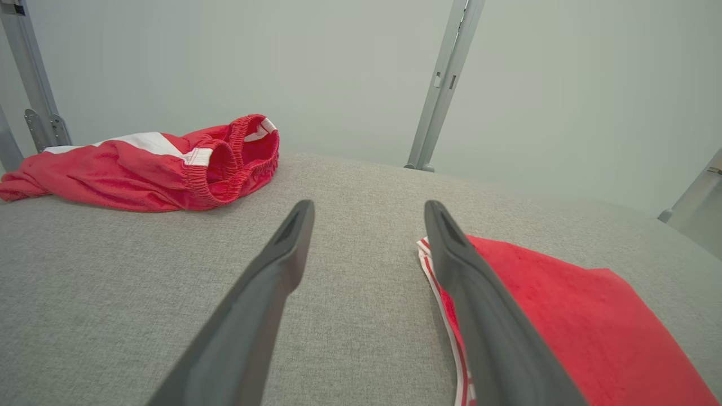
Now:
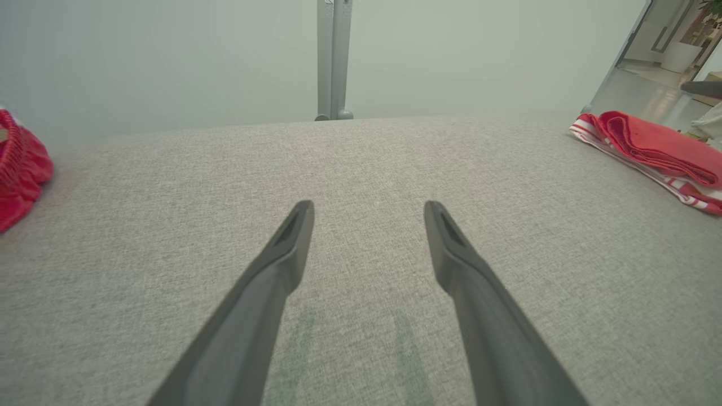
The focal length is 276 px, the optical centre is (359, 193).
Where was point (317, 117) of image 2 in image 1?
[406, 165]
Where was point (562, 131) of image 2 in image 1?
[609, 219]
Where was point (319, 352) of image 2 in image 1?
[411, 278]
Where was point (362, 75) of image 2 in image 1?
[450, 142]
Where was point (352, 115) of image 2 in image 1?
[433, 169]
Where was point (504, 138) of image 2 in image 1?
[553, 212]
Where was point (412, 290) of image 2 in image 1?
hidden
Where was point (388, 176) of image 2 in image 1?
[459, 213]
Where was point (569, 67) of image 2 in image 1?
[651, 169]
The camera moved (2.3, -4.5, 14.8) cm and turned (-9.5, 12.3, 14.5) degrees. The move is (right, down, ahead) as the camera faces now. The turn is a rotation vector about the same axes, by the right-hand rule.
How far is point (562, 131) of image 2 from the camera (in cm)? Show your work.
Same point in image 1: (609, 219)
Lens distortion: too large to triangulate
Depth ≈ 38.6 cm
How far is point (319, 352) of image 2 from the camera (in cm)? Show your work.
Same point in image 1: (411, 278)
Lens distortion: small
Without the rotation = (411, 278) rotated by (9.5, -12.3, -14.5) degrees = (364, 221)
Parallax in y = 221 − 352 = -131 px
Pixels from centre = 221 − 193 = 28 px
Depth = (focal length × move down − pixels from centre × move ahead) ÷ parallax = (276 × (-4.5) − 28 × 14.8) ÷ (-131) = (-1242 − 414.4) ÷ (-131) = -1656.4 ÷ (-131) = 12.6 cm
